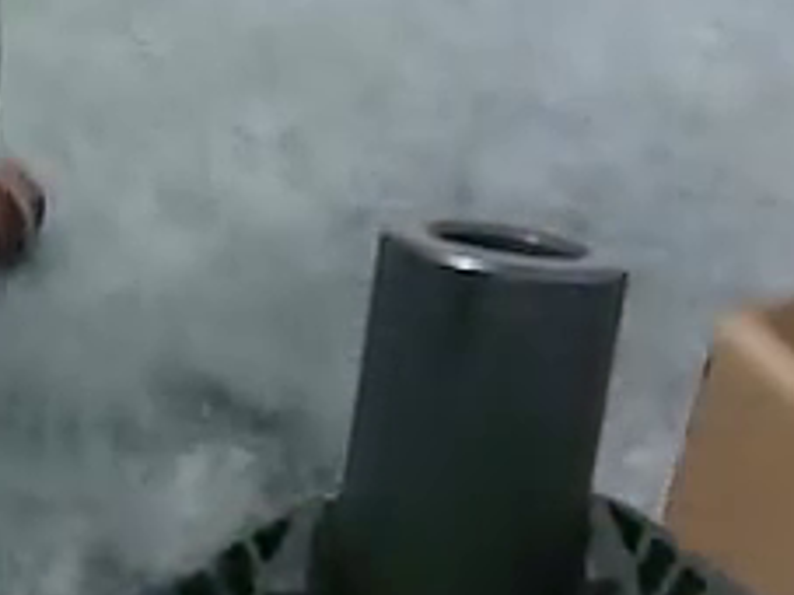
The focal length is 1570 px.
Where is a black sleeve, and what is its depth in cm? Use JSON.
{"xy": [466, 428], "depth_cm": 11.4}
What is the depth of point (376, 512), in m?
0.118
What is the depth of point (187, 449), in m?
0.230
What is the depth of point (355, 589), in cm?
11.9
